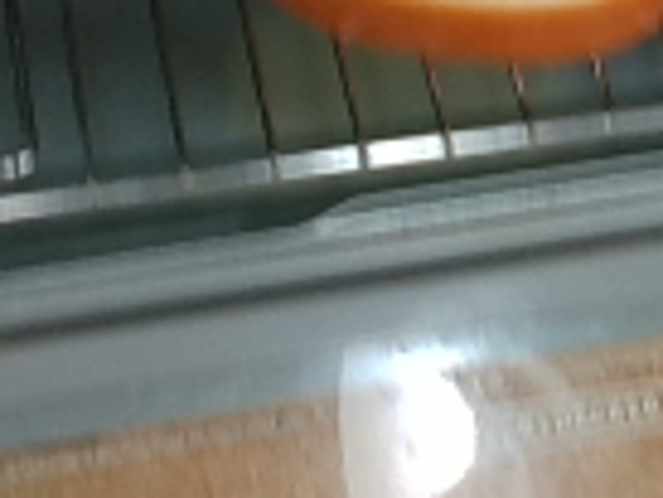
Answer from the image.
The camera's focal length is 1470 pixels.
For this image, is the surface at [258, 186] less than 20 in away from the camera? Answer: Yes
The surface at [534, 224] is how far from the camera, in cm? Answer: Approximately 35.1 cm
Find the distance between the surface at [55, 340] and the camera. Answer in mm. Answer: Approximately 342 mm
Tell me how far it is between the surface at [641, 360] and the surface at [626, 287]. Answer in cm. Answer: Approximately 1.8 cm
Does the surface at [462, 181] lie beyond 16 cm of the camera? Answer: Yes
